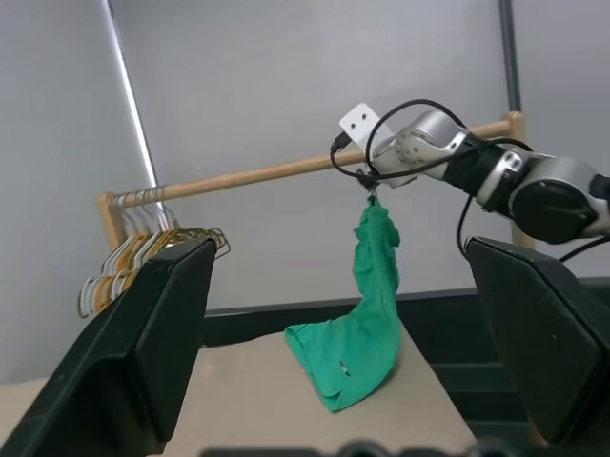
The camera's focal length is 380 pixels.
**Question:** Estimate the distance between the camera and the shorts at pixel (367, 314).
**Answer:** 590 mm

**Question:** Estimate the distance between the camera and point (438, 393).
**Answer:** 452 mm

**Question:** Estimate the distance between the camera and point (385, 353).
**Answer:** 530 mm

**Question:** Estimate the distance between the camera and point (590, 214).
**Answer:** 320 mm

